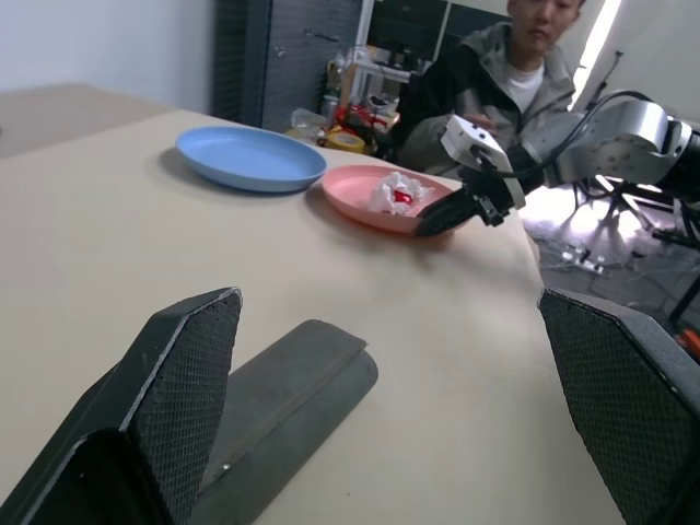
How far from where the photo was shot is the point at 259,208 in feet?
1.586

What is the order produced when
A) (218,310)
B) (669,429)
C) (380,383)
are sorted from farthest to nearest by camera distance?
(380,383)
(218,310)
(669,429)

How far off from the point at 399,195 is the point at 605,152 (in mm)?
221

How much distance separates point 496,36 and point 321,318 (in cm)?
102.3

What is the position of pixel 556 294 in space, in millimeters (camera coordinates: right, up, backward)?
(46, -6, -96)

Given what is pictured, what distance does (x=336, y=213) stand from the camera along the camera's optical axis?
0.511 m

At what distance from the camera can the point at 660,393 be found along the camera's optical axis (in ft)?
0.207

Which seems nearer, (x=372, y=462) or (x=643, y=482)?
(x=643, y=482)

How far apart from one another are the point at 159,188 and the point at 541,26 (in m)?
0.901

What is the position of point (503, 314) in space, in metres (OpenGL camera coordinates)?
(0.140, -0.045, -0.392)

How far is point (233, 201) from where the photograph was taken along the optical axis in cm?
48.3

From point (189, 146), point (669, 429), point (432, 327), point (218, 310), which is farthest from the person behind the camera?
point (189, 146)

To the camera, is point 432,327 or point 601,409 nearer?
point 601,409

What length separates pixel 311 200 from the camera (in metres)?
0.529

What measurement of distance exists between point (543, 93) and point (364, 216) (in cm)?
84.7

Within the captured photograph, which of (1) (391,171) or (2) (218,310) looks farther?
(1) (391,171)

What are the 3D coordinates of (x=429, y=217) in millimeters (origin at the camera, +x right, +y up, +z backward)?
(86, 53, -473)

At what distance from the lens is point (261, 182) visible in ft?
1.639

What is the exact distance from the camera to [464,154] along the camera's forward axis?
0.426 metres

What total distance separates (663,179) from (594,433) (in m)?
0.429

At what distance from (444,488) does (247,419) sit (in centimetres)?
11.2

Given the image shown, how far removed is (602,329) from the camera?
3.07 inches

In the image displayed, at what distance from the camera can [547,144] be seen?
438mm
